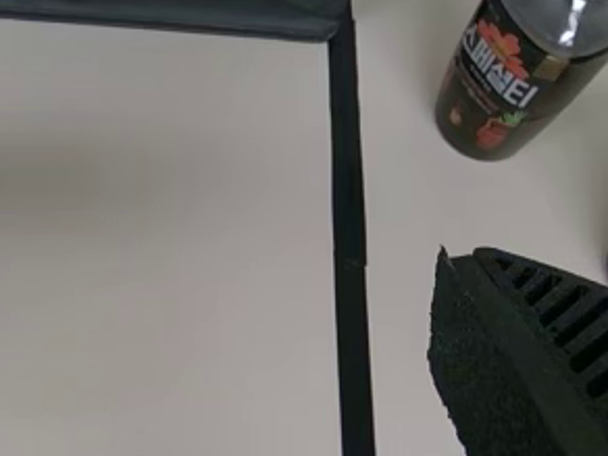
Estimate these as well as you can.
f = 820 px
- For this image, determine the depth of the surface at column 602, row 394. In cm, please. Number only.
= 8.5
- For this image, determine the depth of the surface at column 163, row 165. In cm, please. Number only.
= 48.7
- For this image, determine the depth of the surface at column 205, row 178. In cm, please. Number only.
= 48.9
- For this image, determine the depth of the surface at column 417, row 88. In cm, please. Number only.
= 54.5
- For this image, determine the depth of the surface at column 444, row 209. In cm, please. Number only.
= 50.9
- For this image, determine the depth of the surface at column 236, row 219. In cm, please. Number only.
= 48.1
